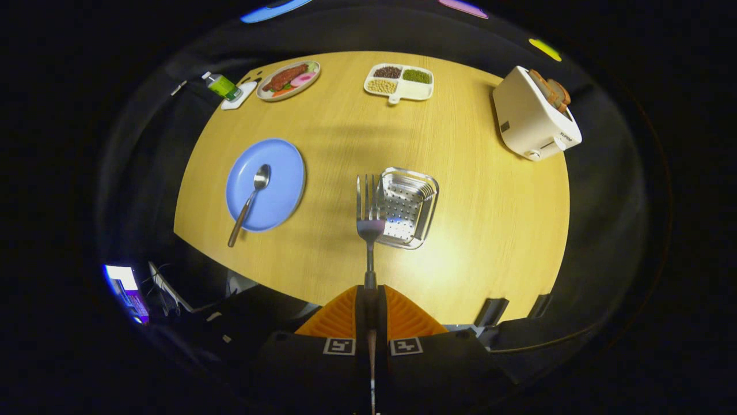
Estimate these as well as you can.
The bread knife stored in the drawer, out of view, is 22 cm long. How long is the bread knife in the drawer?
The bread knife is 22 cm long.

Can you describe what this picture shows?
A gripper holds a fork over a light wooden table set with a blue plate and spoon, a metal basket, a toaster, a divided tray and a plate of food.

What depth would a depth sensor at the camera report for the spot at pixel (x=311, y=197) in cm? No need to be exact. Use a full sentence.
From the lens, the spot at pixel (x=311, y=197) is about 34 cm away.

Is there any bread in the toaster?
Yes, there is bread sticking out of the toaster's top.

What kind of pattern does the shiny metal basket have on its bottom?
Its bottom is covered in rows of small holes.

